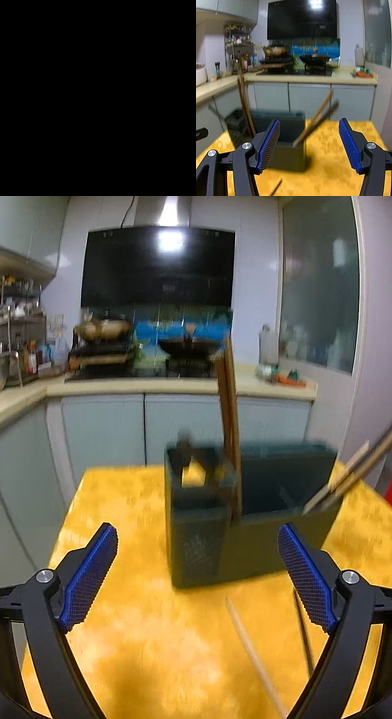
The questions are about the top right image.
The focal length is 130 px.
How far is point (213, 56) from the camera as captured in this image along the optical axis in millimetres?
1135

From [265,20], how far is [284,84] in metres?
1.06

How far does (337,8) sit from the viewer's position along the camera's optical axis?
3.892ft

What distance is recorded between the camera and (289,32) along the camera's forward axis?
4.404 feet

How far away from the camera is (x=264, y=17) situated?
146.9 centimetres

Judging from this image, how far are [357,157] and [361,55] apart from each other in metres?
1.44

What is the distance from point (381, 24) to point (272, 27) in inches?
47.83

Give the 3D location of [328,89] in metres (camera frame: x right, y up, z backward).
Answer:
(0.281, 0.066, -1.009)

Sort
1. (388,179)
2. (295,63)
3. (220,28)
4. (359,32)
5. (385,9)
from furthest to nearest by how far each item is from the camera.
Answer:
(295,63)
(359,32)
(220,28)
(385,9)
(388,179)

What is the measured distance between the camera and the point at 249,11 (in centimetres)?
129.9

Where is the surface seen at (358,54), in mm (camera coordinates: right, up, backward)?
(718, 485, -1227)

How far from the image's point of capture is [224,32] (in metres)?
1.20

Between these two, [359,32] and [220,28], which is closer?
[220,28]

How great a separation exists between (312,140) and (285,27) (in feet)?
4.37

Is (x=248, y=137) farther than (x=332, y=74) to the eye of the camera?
No

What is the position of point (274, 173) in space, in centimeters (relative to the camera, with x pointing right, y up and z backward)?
(-6.3, -21.8, -31.6)

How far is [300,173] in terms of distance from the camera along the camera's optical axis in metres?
0.31

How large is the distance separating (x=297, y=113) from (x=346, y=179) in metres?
0.23

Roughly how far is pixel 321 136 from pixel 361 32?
4.517 feet

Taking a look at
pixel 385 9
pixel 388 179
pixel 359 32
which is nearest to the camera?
pixel 388 179

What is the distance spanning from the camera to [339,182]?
26.3 centimetres

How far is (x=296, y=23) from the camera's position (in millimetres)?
1276

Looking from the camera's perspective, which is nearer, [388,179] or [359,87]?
[388,179]
